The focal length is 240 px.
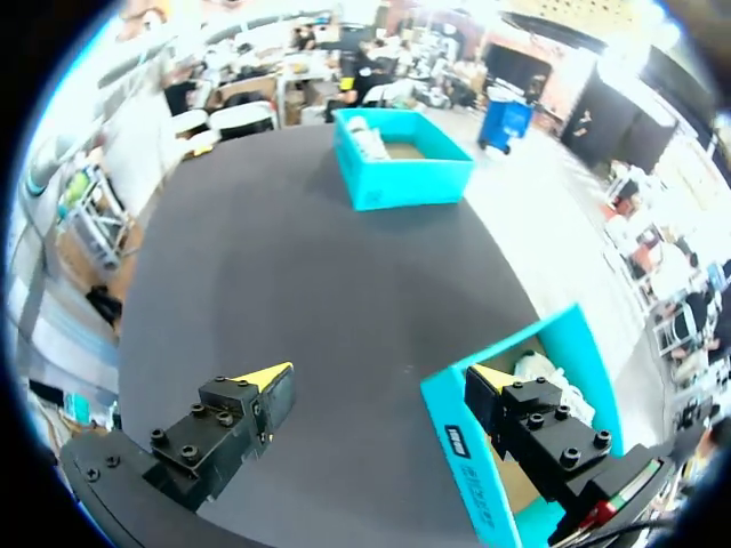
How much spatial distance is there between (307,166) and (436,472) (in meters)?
0.812

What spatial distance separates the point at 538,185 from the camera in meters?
2.523

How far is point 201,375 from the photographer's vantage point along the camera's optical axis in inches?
12.33

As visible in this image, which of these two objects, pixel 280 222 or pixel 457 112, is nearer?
pixel 280 222

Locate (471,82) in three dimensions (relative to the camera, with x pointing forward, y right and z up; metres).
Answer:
(3.405, 1.826, 4.045)

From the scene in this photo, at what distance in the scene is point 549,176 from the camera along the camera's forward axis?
2.825 metres

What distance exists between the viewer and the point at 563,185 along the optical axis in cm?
278.5

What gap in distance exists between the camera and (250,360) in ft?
1.146

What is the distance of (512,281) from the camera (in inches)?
20.48

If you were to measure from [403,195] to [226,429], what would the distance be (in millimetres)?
576

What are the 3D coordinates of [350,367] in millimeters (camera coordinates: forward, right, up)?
(374, -52, -141)

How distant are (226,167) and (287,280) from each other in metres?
0.540

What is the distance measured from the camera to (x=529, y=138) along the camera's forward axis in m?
3.657

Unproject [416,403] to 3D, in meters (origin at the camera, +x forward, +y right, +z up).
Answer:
(0.354, 0.057, -0.201)

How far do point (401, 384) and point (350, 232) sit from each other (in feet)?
1.096

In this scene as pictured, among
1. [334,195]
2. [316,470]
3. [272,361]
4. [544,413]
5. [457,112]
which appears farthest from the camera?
[457,112]

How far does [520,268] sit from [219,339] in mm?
1893

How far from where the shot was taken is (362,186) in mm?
499

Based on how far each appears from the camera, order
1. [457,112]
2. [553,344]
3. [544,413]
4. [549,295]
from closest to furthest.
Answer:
[544,413]
[553,344]
[549,295]
[457,112]

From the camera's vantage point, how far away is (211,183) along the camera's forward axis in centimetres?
57.1

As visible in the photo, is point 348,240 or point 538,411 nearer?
point 538,411

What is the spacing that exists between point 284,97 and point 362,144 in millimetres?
3142

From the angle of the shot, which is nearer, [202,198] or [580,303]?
[202,198]
